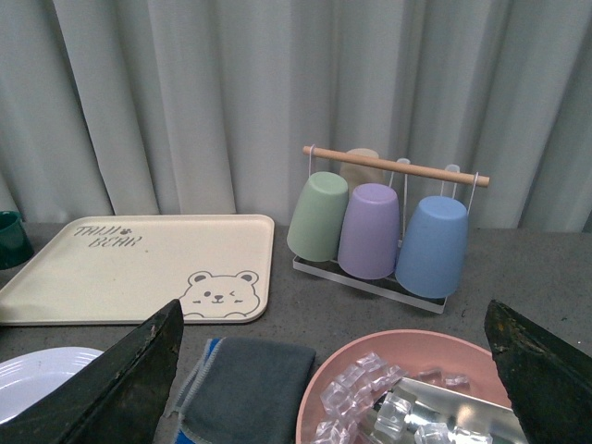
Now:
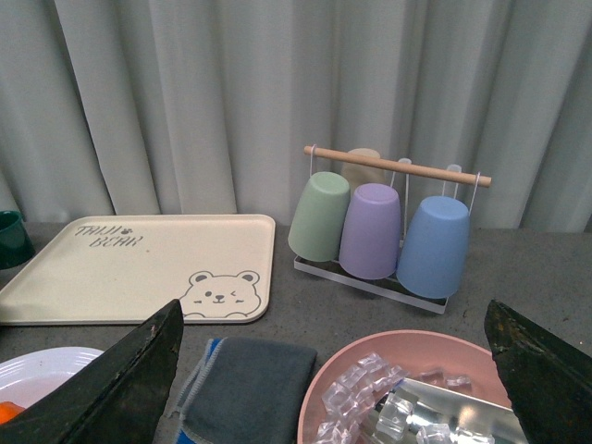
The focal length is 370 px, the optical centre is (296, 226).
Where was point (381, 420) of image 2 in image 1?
[379, 419]
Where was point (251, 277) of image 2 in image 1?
[250, 277]
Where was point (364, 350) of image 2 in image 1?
[363, 349]
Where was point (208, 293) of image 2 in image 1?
[207, 293]
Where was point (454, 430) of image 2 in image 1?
[452, 429]
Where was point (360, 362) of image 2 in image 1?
[358, 361]
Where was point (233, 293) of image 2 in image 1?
[232, 293]
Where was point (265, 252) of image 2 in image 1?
[264, 253]
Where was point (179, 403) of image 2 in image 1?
[178, 403]
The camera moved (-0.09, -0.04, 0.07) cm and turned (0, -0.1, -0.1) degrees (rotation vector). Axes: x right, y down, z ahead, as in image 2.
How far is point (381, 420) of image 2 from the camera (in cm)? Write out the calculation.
In image 1: (379, 419)
Lens distortion: small
Corrected for the turn = (379, 419) rotated by (0, 0.1, 0.1) degrees = (379, 419)
Disparity in x = 379 − 381 = -2 px, too small to triangulate
Estimated depth ≈ 29.0 cm
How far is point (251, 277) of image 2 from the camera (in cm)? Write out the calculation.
In image 1: (250, 277)
Lens distortion: small
Corrected for the turn = (250, 277) rotated by (0, 0.1, 0.1) degrees = (251, 277)
Disparity in x = 251 − 251 = 0 px, too small to triangulate
Estimated depth ≈ 55.8 cm
